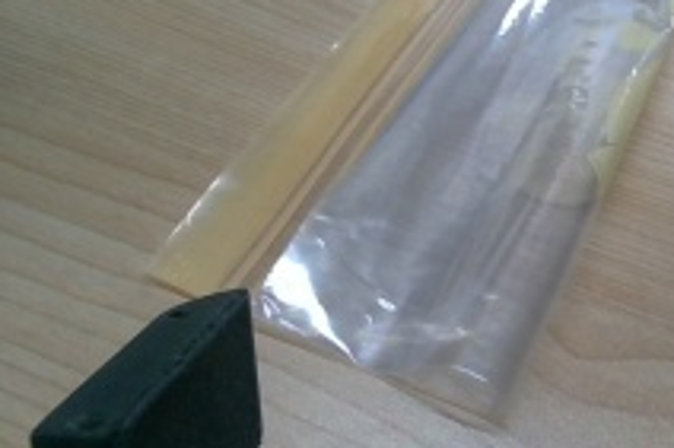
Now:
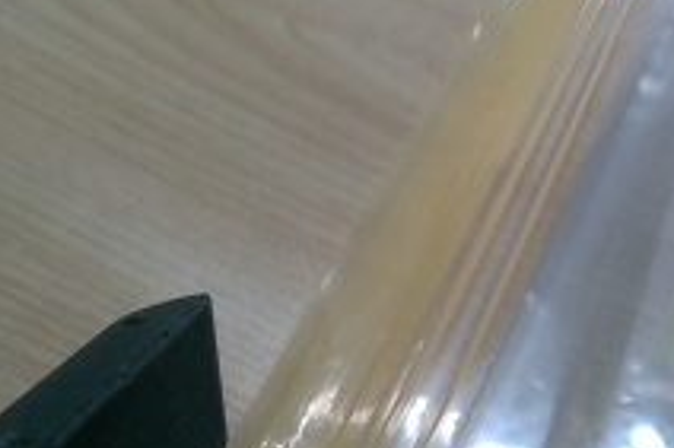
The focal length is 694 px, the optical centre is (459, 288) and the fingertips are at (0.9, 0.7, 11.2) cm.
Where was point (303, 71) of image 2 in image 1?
out of view
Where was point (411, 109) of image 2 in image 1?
[361, 7]
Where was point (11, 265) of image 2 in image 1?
[119, 84]
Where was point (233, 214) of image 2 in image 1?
[248, 59]
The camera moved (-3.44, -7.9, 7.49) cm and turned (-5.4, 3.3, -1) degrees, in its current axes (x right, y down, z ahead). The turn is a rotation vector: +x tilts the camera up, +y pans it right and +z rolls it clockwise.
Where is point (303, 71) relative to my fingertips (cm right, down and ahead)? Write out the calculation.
In image 1: out of view, so can't triangulate
Depth ~ 14.7 cm
Right of the camera = (x - centre x) * depth / focal length = (303 - 459) * 14.7 / 694 = -3.3 cm
Down from the camera = (y - centre y) * depth / focal length = (71 - 288) * 14.7 / 694 = -4.6 cm
From the fingertips = (right, down, depth) - fingertips = (-3.3, -4.6, 14.7) - (0.9, 0.7, 11.2) = (-4.2, -5.3, 3.5) cm
Between the fingers? no
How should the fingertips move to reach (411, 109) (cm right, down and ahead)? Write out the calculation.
In image 1: (361, 7)
Lens distortion: small
With the camera's turn undone = (361, 7) rotated by (5.4, -3.3, 1) degrees = (320, -78)
Disparity in y = -78 - 109 = -187 px
Pixels from centre = -78 - 288 = -366 px
Depth = (focal length * move down - pixels from centre * move ahead) / disparity = (694 * (-7.9) - (-366) * 7.49) / (-187) = (-5482.6 - (-2741.34)) / (-187) = -2741.26 / (-187) = 14.7 cm
Right of the camera = (x - centre x) * depth / focal length = (411 - 459) * 14.7 / 694 = -1.0 cm
Down from the camera = (y - centre y) * depth / focal length = (109 - 288) * 14.7 / 694 = -3.8 cm
From the fingertips = (right, down, depth) - fingertips = (-1.0, -3.8, 14.7) - (0.9, 0.7, 11.2) = (-1.9, -4.5, 3.5) cm
Between the fingers? no
